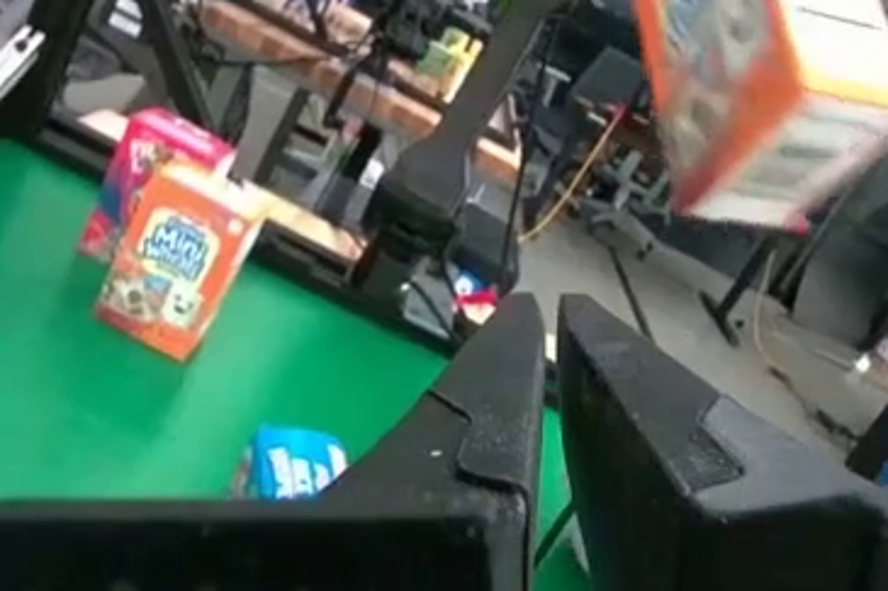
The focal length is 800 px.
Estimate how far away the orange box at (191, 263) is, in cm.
56.1
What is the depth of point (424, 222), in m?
0.750
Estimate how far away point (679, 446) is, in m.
0.065
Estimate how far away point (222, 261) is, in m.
0.560
